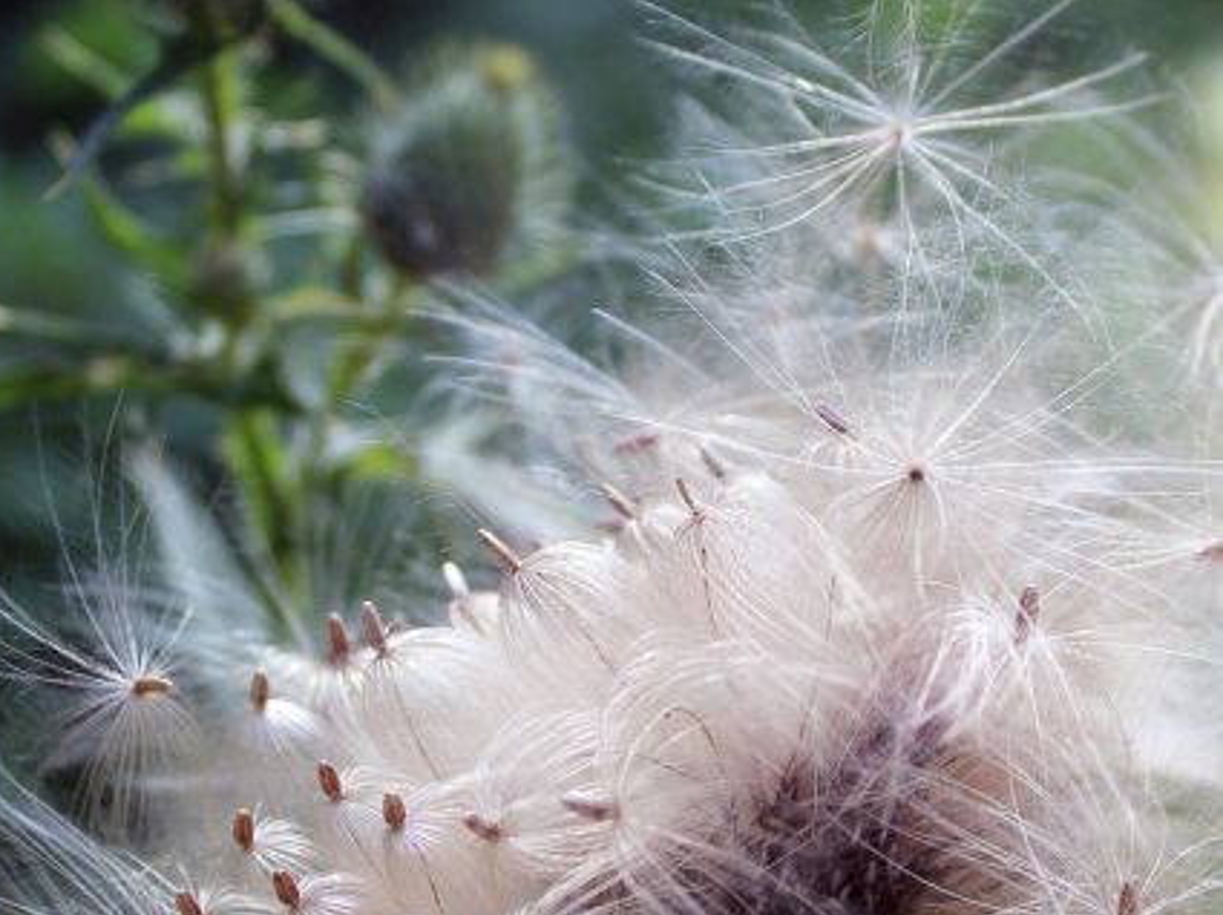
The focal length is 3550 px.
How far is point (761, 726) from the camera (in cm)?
20.1
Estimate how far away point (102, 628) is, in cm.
22.4
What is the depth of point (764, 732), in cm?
20.1
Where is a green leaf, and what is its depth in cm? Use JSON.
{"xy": [139, 96], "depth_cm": 26.3}
